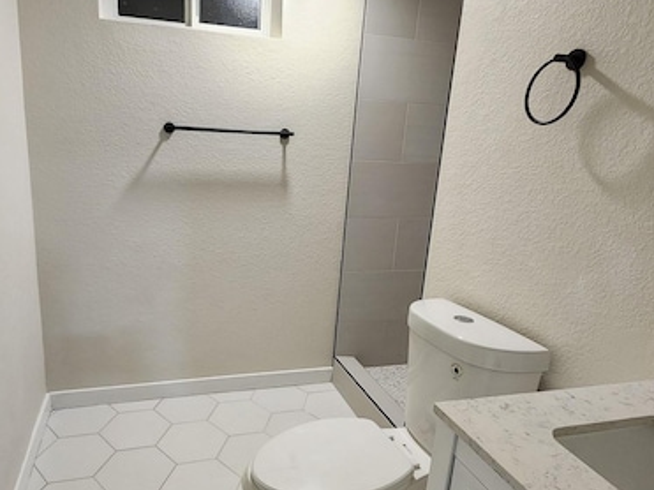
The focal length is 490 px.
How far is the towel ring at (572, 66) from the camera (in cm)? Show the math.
Endpoints: (559, 53), (543, 126)
Real size ≈ 17.9 cm
Size in pixels = √((559 − 543)² + (126 − 53)²) = 75 px
Depth = focal length × real size ÷ size in pixels = 490 × 17.9 ÷ 75 = 116.9 cm
